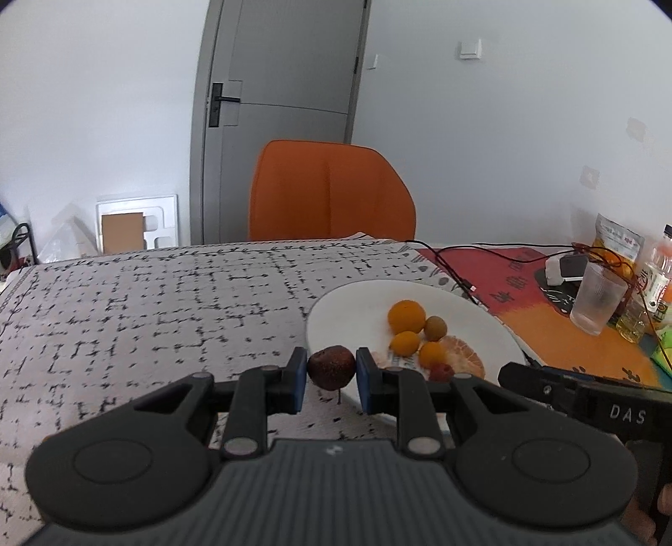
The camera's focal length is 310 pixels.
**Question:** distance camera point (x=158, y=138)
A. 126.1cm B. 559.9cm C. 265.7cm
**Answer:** A

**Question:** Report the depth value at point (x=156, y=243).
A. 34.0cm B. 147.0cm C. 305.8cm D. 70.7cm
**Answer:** B

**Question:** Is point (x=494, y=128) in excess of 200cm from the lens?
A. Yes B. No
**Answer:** B

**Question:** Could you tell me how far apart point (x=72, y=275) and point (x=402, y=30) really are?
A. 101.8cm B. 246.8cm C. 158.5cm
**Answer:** C

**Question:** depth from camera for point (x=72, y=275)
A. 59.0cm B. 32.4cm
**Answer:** B

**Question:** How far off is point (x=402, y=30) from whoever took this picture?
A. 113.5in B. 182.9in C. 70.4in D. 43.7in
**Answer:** D

